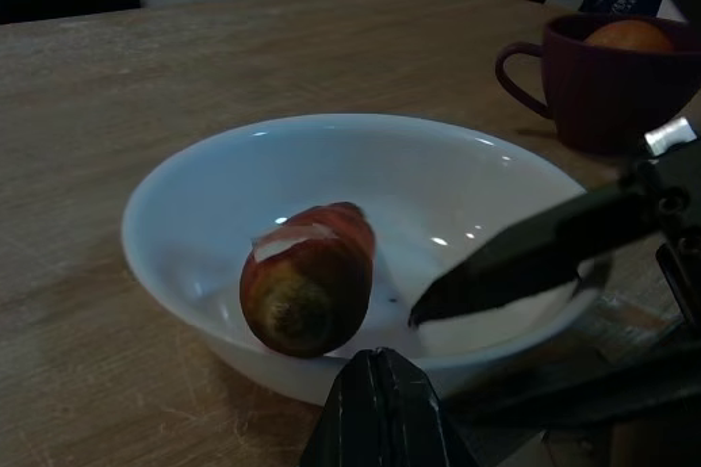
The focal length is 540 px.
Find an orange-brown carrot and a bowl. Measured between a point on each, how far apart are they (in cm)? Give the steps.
Orange-brown carrot: pixel (307, 278), depth ≈ 11.6 cm
Bowl: pixel (172, 210), depth ≈ 19.4 cm
Offset in the image plane ≈ 5.9 cm
Depth offset = 19.4 - 11.6 = 7.8 cm
Straight-line distance = sqrt(offset in the image plane^2 + depth offset^2) = sqrt(5.9^2 + 7.8^2) = 9.8 cm
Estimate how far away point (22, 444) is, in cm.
16.3
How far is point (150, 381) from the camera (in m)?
0.184
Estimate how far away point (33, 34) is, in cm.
52.5
